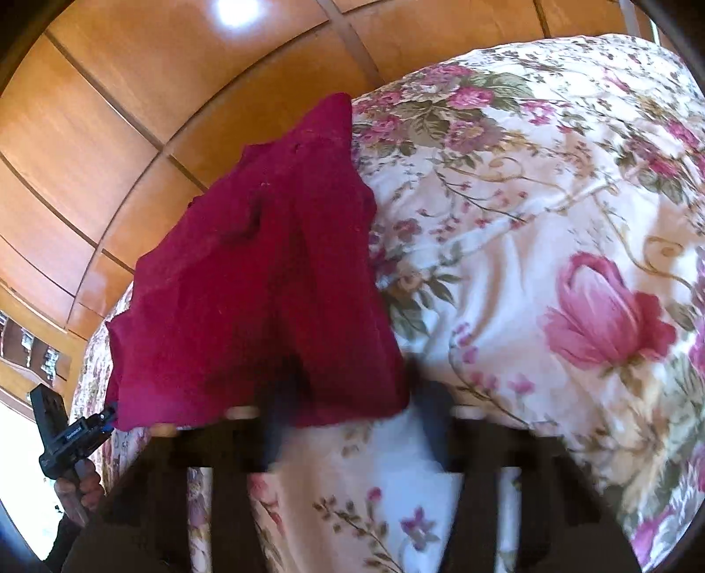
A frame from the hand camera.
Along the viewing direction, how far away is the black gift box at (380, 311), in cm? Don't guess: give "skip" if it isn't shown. skip
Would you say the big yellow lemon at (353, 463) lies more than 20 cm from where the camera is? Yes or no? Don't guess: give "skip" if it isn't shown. skip
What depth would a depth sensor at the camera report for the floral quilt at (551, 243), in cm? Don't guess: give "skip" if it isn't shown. 10.5
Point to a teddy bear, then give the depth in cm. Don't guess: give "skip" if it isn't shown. skip
